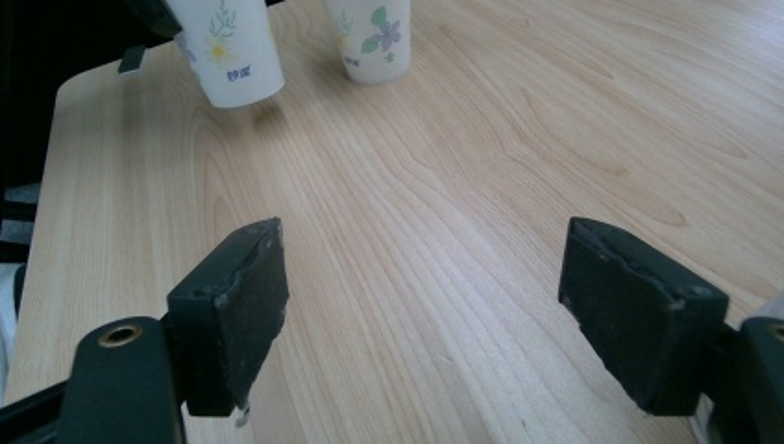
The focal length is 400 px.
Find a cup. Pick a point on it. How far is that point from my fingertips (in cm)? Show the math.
Where the fingertips would meet: pixel (422, 252), depth ≈ 11.2 cm
Cup: pixel (224, 39), depth ≈ 23.9 cm
Ahead = object depth − fingertip depth = 23.9 − 11.2 = 12.7 cm
Right of the fingertips ≈ -10.8 cm
Down from the fingertips ≈ -11.8 cm
Total distance = √(ahead² + right² + down²) = √(12.7² + (-10.8)² + (-11.8)²) = 20.4 cm
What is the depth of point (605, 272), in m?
0.082
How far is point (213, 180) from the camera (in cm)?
27.7
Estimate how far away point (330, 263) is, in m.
0.222
